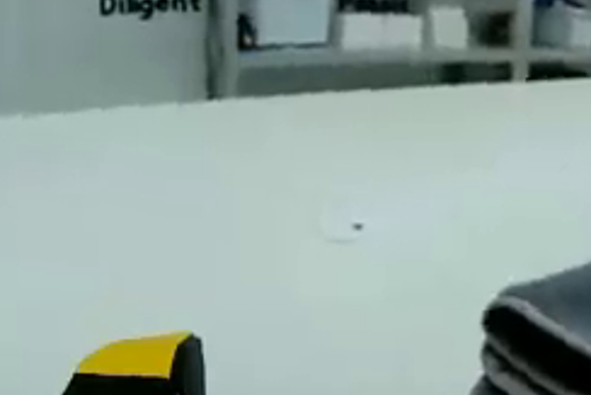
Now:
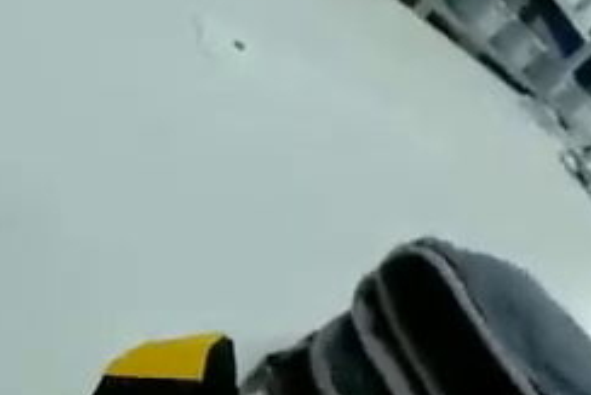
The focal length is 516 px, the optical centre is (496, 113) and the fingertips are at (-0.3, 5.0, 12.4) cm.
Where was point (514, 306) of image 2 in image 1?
out of view
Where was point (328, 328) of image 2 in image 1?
[478, 384]
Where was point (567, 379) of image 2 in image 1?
out of view
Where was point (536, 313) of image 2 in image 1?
out of view
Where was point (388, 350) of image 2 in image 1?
[513, 377]
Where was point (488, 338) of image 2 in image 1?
[563, 335]
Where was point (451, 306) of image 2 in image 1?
[531, 327]
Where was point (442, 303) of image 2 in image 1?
[527, 328]
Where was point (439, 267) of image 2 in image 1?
[512, 305]
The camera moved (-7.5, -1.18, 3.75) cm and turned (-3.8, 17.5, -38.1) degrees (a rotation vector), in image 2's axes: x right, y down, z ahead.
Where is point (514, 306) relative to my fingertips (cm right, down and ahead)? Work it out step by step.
Same point in image 1: out of view, so can't triangulate
Depth by eye ≈ 19.4 cm
Right of the camera ≈ 0.7 cm
Down from the camera ≈ 7.6 cm
Offset = (right, down, depth) − fingertips = (0.7, 7.6, 19.4) − (-0.3, 5.0, 12.4) = (1.0, 2.6, 7.0) cm
If I closed now, would that point be between the fingertips? no
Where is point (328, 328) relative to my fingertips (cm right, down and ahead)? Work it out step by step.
Same point in image 1: (478, 384)
Lens distortion: significant, but it mostly cancels in the depth
Without the rotation = (478, 384) rotated by (3.8, -17.5, 38.1) degrees = (157, 244)
Parallax in x = 157 − 328 = -171 px
Pixels from centre = 157 − 496 = -339 px
Depth = (focal length × move right − pixels from centre × move ahead) ÷ parallax = (516 × (-7.5) − (-339) × 3.75) ÷ (-171) = (-3870 − (-1271.25)) ÷ (-171) = -2598.75 ÷ (-171) = 15.2 cm
Right of the camera ≈ -5.5 cm
Down from the camera ≈ 7.0 cm
Offset = (right, down, depth) − fingertips = (-5.5, 7.0, 15.2) − (-0.3, 5.0, 12.4) = (-5.2, 2.0, 2.8) cm
If I closed now, would that point be between the fingertips? no
